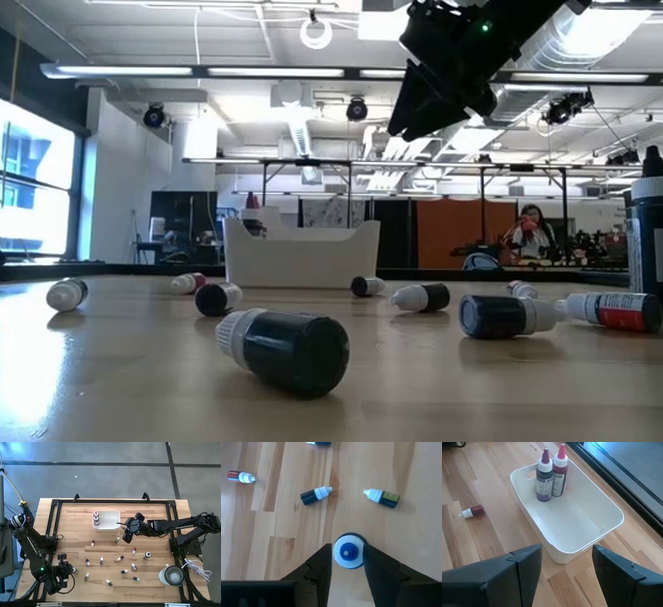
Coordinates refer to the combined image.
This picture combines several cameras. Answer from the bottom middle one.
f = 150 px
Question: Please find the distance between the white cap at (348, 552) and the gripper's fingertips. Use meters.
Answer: My estimate: 0.003 meters.

